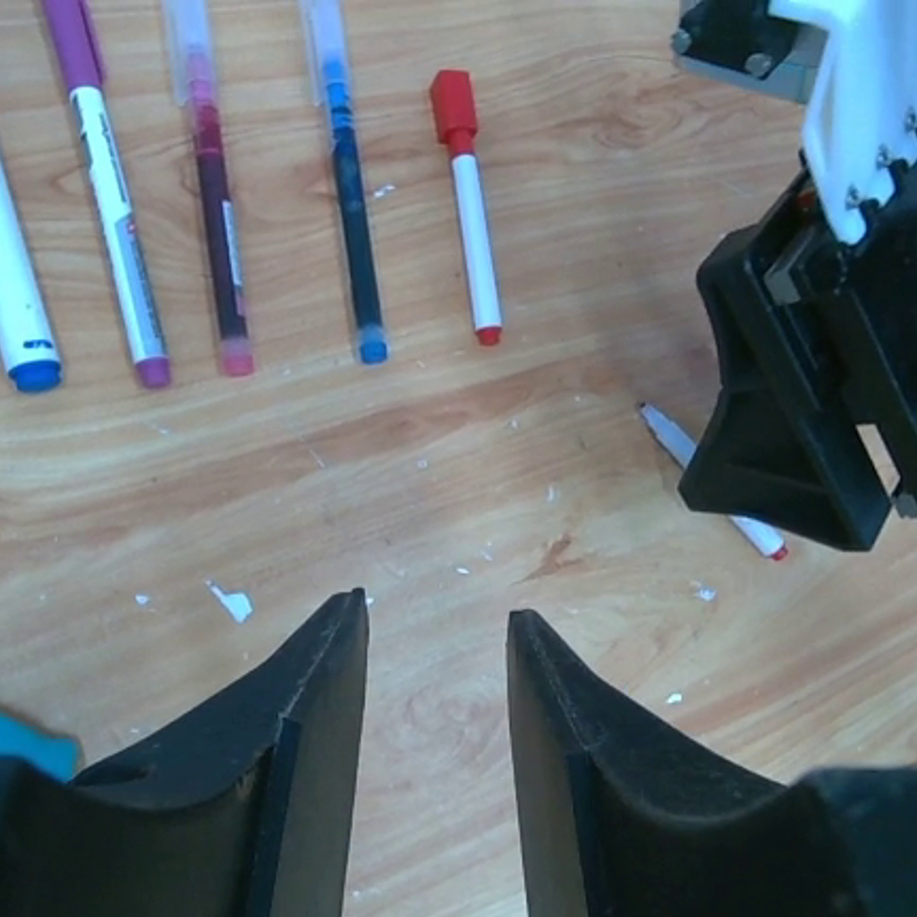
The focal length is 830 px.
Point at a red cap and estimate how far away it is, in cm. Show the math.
Pixel: (451, 94)
Endpoints: (447, 70), (461, 153)
Size in the image = √((461 − 447)² + (153 − 70)²) = 84 px
Actual size ≈ 3.2 cm
Depth = focal length × actual size / size in the image = 830 × 3.2 / 84 = 31.6 cm
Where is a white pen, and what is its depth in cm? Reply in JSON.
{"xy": [671, 436], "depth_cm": 32.3}
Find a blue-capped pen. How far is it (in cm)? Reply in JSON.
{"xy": [327, 52], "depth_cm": 29.9}
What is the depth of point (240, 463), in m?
0.274
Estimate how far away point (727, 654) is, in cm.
32.3
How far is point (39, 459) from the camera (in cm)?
25.4
